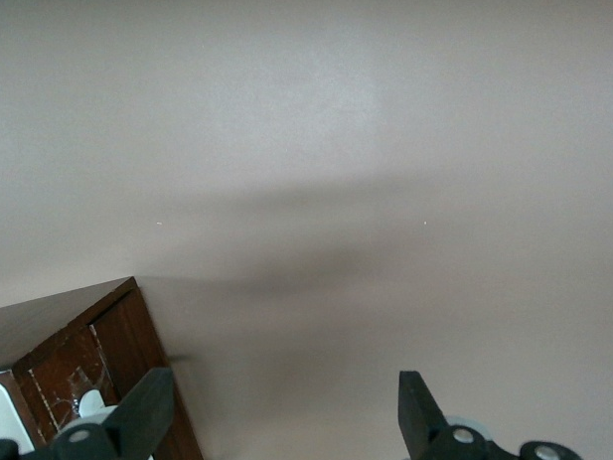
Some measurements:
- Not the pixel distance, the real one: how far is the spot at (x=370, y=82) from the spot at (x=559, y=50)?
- About 21.4 centimeters.
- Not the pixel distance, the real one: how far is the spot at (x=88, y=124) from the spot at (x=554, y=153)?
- About 55.5 centimeters.
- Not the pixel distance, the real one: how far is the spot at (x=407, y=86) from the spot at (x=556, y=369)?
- About 43.3 centimeters.
